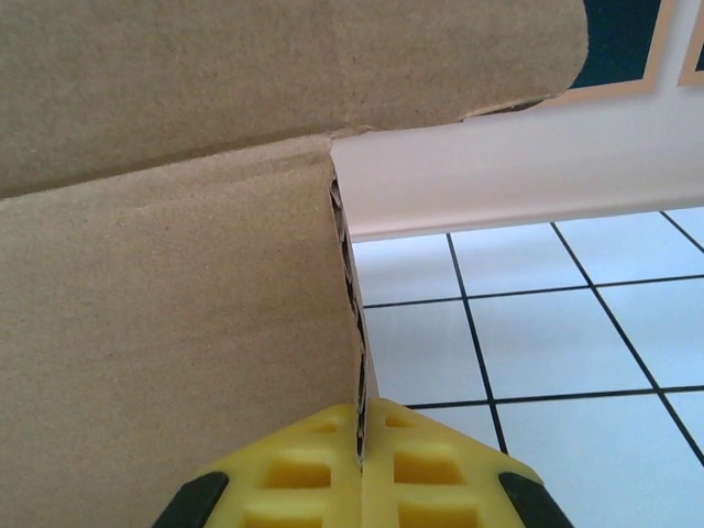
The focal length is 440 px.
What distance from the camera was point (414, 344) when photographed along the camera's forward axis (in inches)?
12.70

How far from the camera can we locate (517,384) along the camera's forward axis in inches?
11.07

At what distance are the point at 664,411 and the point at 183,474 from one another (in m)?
0.265

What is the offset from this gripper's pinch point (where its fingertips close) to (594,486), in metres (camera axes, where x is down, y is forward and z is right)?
(0.080, 0.132, 0.125)

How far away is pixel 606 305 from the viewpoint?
12.73 inches

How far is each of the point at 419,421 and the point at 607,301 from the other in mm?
305

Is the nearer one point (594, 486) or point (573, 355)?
point (594, 486)

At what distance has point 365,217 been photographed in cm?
46.1

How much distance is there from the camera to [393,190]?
446 millimetres

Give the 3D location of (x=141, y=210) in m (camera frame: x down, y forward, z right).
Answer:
(-0.012, 0.086, -0.042)

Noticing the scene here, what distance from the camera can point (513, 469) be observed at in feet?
0.209

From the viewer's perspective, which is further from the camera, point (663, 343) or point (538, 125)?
point (538, 125)

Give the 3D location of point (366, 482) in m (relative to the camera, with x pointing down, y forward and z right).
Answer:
(0.030, 0.061, 0.002)

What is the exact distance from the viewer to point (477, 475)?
0.203ft

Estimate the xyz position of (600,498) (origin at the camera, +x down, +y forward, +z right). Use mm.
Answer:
(118, 220, 127)

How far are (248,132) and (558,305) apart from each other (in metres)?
0.314

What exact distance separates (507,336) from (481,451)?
10.35 inches

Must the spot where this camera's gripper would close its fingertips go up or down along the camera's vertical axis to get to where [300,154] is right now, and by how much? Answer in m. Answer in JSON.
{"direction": "up", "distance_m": 0.056}

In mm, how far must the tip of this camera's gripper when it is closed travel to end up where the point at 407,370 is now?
218

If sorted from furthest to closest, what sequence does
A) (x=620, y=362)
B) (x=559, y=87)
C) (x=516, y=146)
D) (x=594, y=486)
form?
(x=516, y=146) > (x=620, y=362) > (x=594, y=486) > (x=559, y=87)

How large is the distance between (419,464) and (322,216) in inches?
1.90

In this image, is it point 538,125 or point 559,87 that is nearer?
point 559,87

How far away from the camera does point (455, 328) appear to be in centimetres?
32.8

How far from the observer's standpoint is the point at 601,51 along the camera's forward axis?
367 mm

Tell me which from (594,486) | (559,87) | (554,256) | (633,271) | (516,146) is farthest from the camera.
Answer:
(516,146)

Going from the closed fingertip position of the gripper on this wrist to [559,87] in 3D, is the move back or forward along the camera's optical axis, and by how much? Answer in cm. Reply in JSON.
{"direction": "back", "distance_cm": 1.9}

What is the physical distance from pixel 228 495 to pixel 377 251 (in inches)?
14.63
